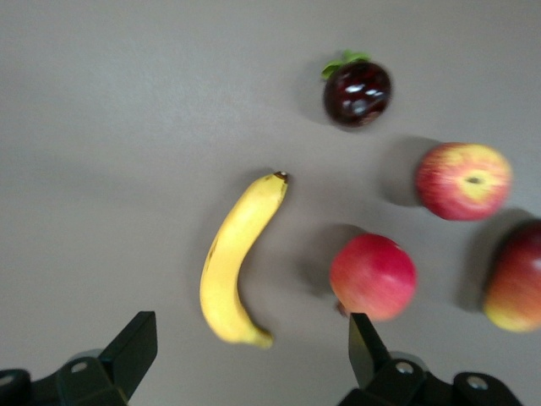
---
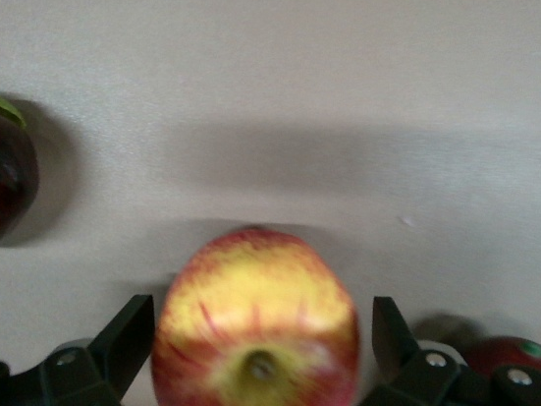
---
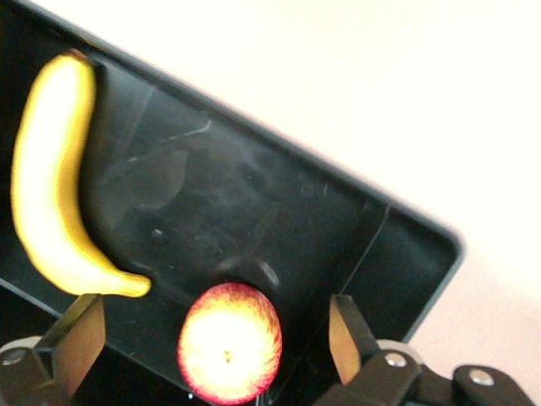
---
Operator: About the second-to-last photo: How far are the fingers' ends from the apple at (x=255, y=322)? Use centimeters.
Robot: 5.5 centimetres
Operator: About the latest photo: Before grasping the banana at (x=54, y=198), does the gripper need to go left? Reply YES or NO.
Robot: YES
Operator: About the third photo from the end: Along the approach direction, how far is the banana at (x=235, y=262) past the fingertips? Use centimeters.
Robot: 15.8 centimetres
